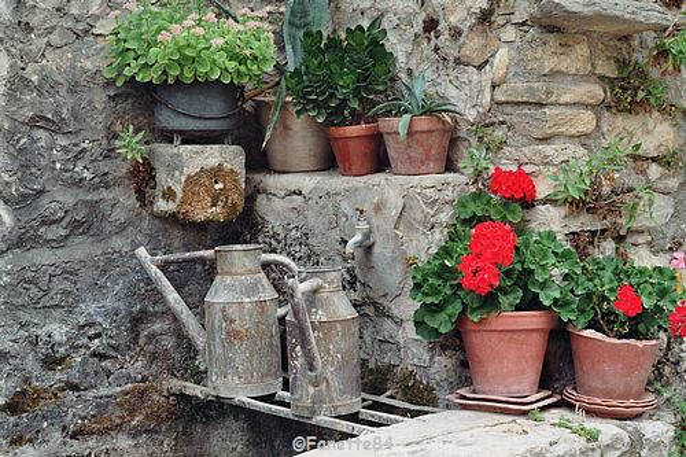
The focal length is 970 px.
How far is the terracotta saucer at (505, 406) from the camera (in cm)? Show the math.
Opposite edges: (450, 400), (559, 400)
Real size ≈ 30.5 cm
Apparent size = 559 - 450 = 109 px
Distance from the camera = focal length * real size / apparent size = 970 * 30.5 / 109 = 271.4 cm
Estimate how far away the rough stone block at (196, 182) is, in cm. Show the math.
Opposite edges: (154, 182), (246, 182)
Real size ≈ 30.6 cm
Apparent size = 246 - 154 = 92 px
Distance from the camera = focal length * real size / apparent size = 970 * 30.6 / 92 = 322.6 cm
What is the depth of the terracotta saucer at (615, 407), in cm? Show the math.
Opposite edges: (561, 398), (657, 400)
Real size ≈ 26.0 cm
Apparent size = sqrt((657 - 561)^2 + (400 - 398)^2) = 96 px
Distance from the camera = focal length * real size / apparent size = 970 * 26.0 / 96 = 262.7 cm
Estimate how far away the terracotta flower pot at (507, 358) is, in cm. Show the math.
Opposite edges: (458, 324), (555, 324)
Real size ≈ 26.9 cm
Apparent size = 555 - 458 = 97 px
Distance from the camera = focal length * real size / apparent size = 970 * 26.9 / 97 = 269.0 cm
